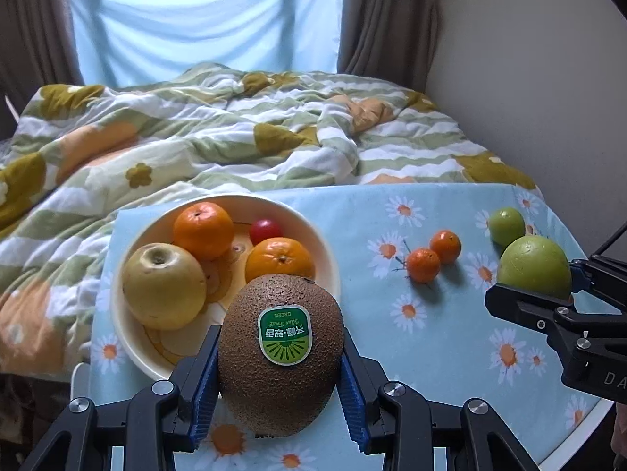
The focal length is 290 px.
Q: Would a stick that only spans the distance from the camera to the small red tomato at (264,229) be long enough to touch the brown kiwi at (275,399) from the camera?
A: yes
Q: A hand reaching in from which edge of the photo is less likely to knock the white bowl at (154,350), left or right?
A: right
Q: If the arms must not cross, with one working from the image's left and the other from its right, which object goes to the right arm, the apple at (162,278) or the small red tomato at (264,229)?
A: the small red tomato
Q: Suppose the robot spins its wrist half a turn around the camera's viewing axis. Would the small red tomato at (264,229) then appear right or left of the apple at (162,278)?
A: left
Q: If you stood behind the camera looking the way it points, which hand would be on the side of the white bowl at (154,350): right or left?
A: left
